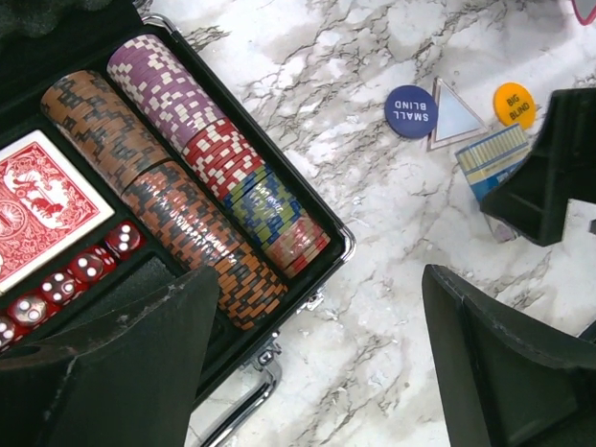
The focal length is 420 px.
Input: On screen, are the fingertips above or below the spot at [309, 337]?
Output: above
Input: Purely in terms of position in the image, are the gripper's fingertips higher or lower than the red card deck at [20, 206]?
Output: lower
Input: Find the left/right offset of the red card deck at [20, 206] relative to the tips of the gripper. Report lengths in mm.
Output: 174 millimeters to the left
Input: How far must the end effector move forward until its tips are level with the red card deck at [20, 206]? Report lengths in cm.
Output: about 7.6 centimeters
